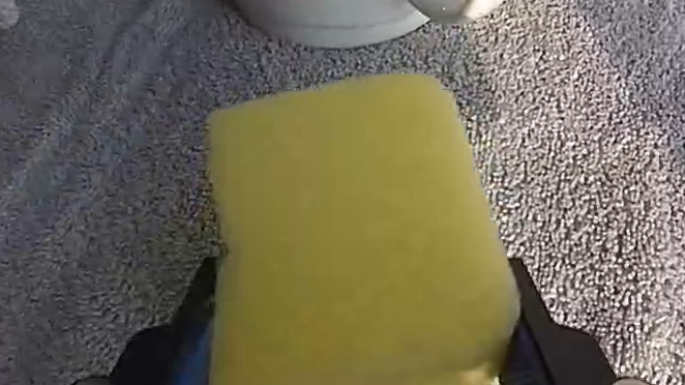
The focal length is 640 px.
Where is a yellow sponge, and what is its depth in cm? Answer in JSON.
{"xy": [366, 298], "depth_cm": 10.1}
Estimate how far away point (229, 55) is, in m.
0.212
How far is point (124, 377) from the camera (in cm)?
8.3
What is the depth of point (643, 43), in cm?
21.6
